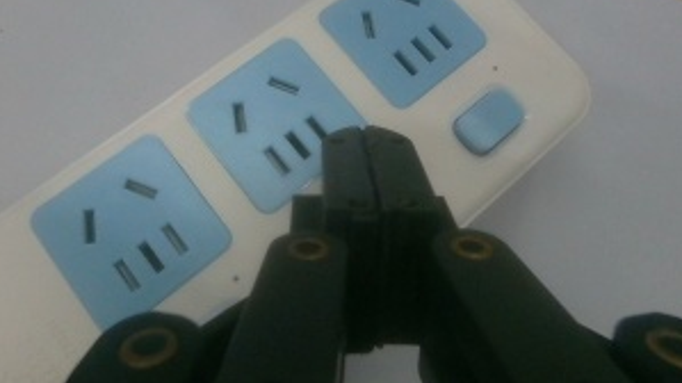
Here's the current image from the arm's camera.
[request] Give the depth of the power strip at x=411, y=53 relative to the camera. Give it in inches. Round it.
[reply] Roughly 5 in
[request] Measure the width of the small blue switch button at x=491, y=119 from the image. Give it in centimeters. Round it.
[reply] Roughly 1 cm
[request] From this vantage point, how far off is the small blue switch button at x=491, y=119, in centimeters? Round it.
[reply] Roughly 12 cm
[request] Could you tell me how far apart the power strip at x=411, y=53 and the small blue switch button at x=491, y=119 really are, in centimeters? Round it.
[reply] Roughly 3 cm
